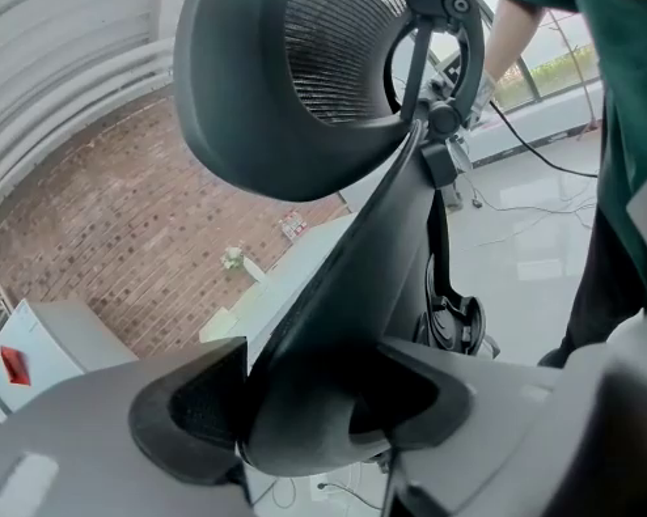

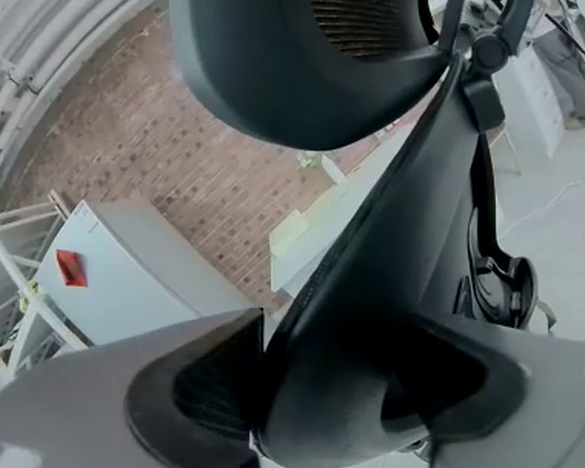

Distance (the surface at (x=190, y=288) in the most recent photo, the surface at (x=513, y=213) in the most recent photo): 1.85m
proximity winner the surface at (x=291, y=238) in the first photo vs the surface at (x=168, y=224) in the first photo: the surface at (x=168, y=224) in the first photo
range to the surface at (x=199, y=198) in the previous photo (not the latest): 1.23m
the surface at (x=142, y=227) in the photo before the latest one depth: 0.99m
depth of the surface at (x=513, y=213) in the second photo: 1.03m
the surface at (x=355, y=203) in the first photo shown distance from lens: 1.96m
